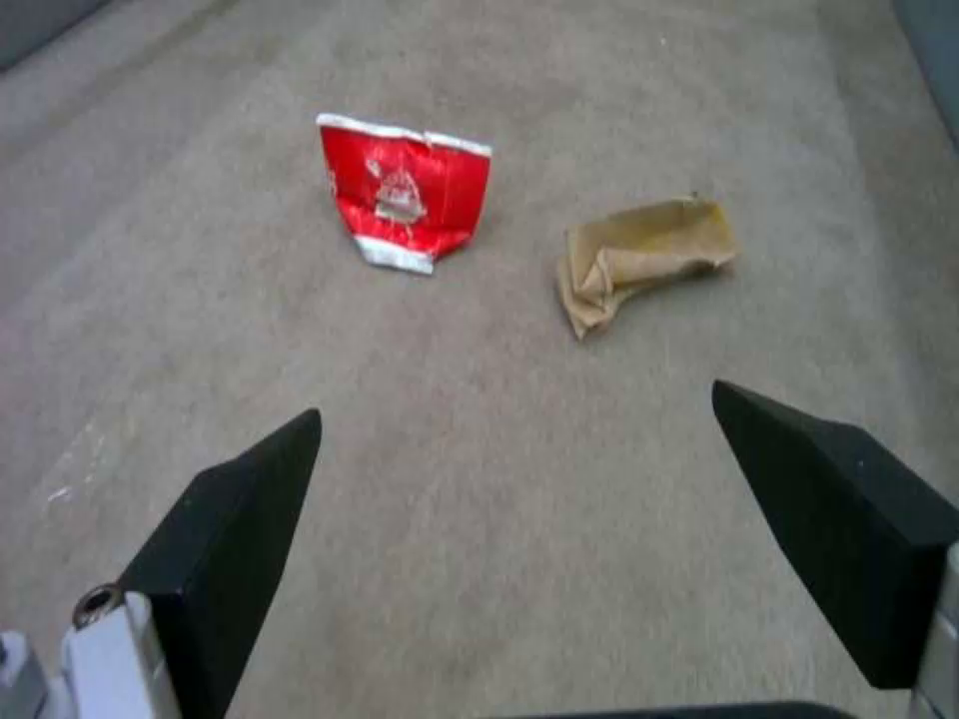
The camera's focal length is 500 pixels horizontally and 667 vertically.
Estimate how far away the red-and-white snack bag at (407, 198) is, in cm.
48.0
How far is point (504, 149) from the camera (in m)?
0.60
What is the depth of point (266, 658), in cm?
29.3
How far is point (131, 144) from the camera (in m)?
0.58
